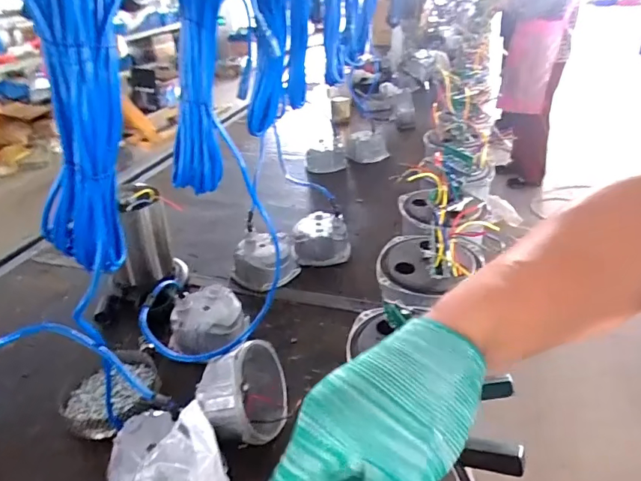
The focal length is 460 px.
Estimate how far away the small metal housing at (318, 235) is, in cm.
105.3
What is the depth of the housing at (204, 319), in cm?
81.6
